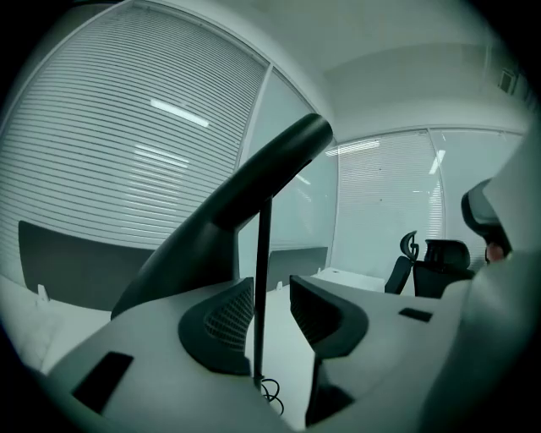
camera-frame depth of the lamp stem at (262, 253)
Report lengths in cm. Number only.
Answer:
12.0
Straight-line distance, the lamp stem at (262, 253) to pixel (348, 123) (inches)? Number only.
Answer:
77.8
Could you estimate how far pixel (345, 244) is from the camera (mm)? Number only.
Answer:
1255
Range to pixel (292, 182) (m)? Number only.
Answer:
0.832
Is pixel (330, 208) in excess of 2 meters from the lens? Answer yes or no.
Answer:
No
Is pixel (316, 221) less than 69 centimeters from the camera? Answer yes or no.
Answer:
No
